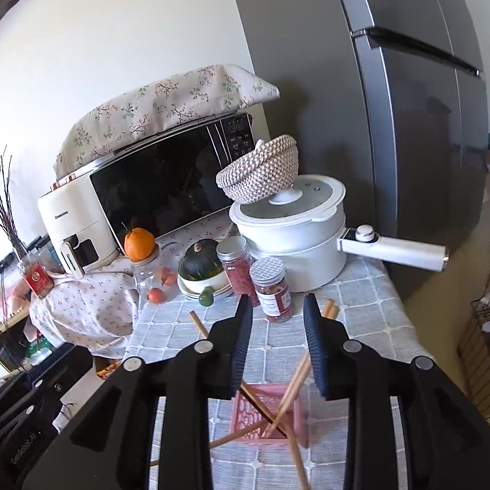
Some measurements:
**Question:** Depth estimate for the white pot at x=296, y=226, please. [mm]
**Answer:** About 396 millimeters.

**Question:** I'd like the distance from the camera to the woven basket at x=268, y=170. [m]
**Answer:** About 0.407 meters.

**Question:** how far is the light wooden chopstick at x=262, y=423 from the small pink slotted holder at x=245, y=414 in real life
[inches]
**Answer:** About 0.9 inches.

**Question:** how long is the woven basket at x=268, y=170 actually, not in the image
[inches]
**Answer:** About 6.5 inches.

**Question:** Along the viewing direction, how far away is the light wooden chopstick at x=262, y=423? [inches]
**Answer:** About 9.0 inches.

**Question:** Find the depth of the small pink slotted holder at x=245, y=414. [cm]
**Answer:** About 23.1 centimeters.

